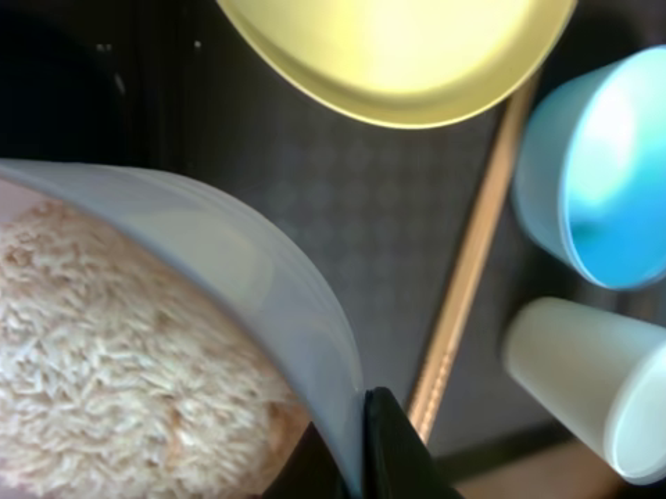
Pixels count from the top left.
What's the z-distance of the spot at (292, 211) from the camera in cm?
20.3 cm

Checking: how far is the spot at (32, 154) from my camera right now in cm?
16.1 cm

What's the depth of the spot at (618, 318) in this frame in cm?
22.9 cm

